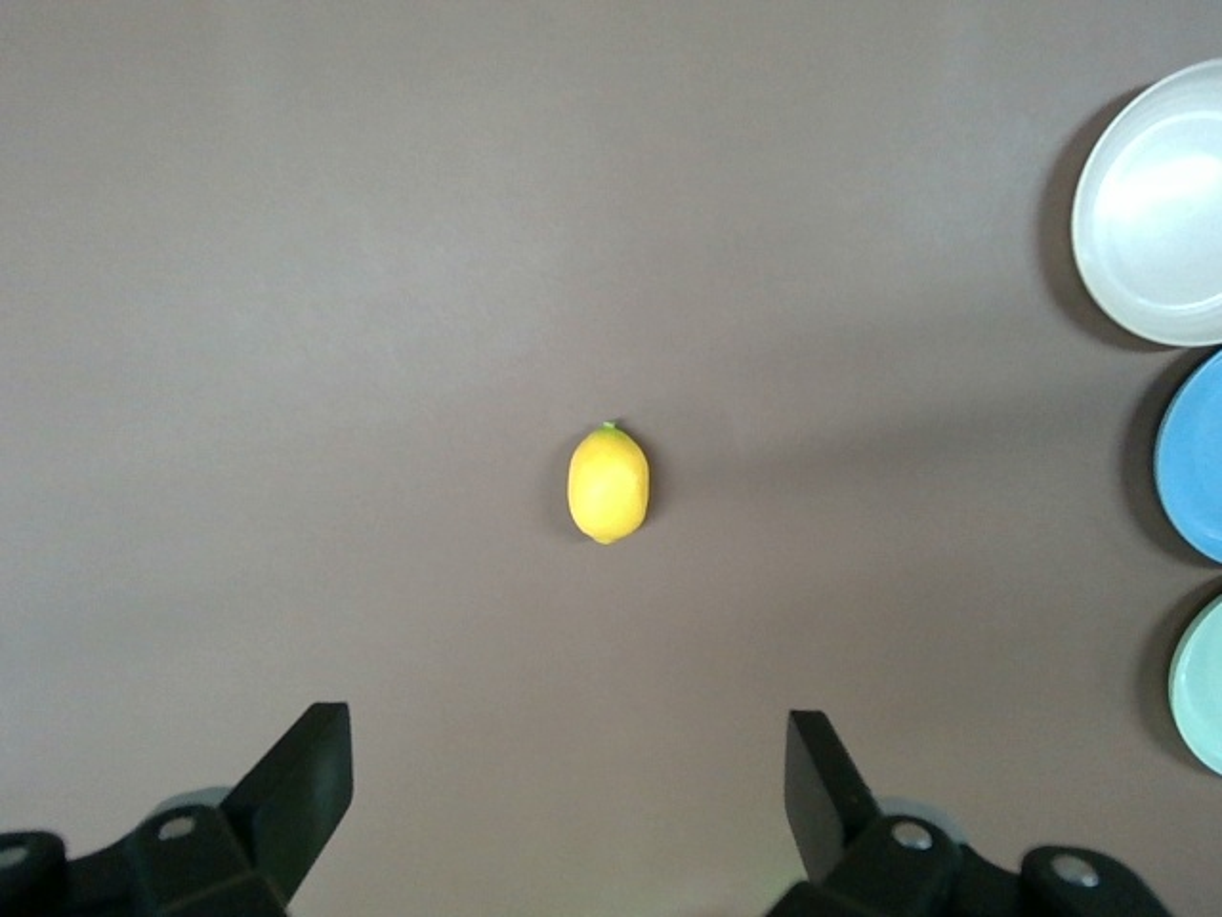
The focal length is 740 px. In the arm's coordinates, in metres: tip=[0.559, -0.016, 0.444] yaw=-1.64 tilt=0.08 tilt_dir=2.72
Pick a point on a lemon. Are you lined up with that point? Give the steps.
Lemon: at (608, 469)
Spot straight below the gripper: (617, 466)
Error right in the picture ≈ -0.007 m
Error up in the picture ≈ -0.001 m
Picture right, in the arm's axes = (cos(yaw), sin(yaw)) = (cos(-1.64), sin(-1.64)) = (-0.069, -0.998)
Picture up, in the arm's axes = (-sin(yaw), cos(yaw)) = (0.998, -0.069)
Move = error right × picture right + error up × picture up = -0.007 × (-0.069, -0.998) + (-0.001) × (0.998, -0.069) = (-0.001, 0.007) m
Goal = tip + move = (0.559, -0.016) + (-0.001, 0.007) = (0.558, -0.009) m
Distance to move = √((-0.001)² + 0.007²) = 0.007 m
Lined up (within 0.02 m)? 0.007 < 0.02, so yes
